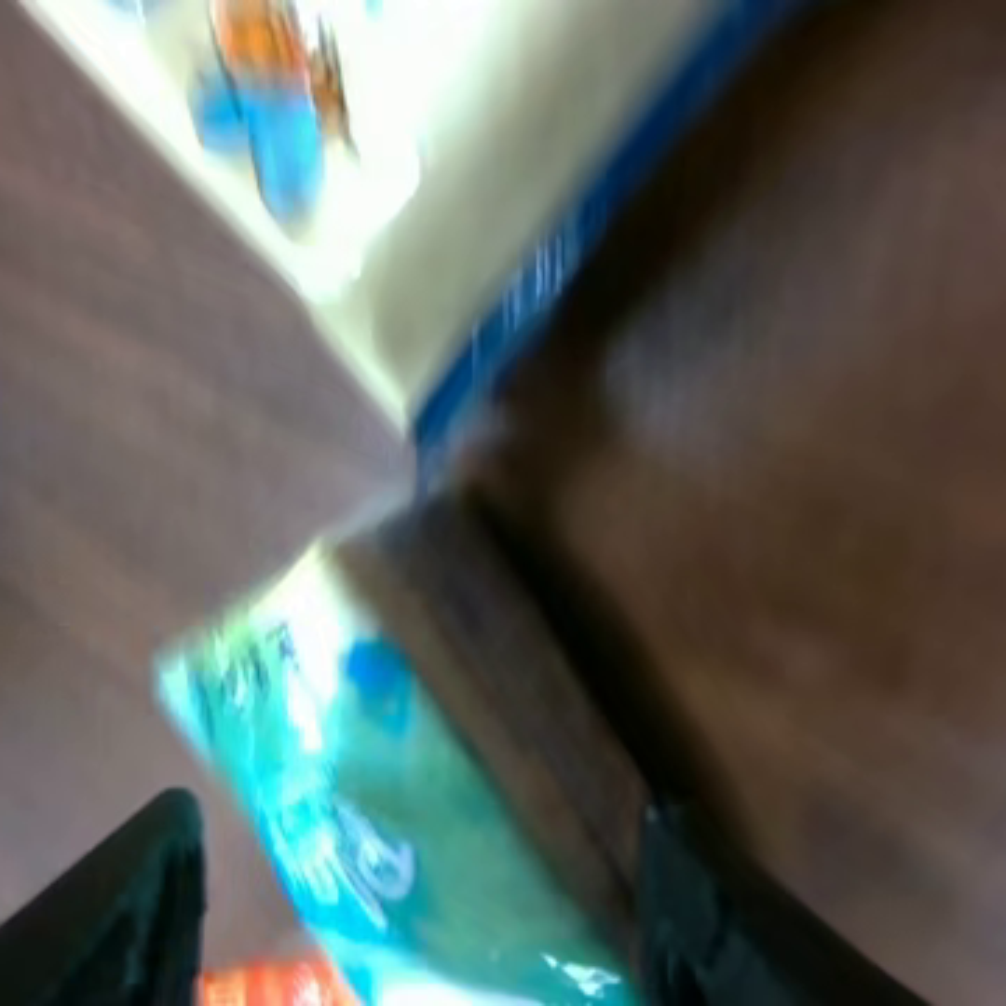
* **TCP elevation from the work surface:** 3.1 centimeters.
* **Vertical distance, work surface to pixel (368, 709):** 2.9 centimeters.
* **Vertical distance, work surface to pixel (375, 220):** 1.8 centimeters.
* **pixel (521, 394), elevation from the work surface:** 0.0 centimeters.
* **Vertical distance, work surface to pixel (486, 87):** 1.6 centimeters.
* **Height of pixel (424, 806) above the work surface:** 2.9 centimeters.
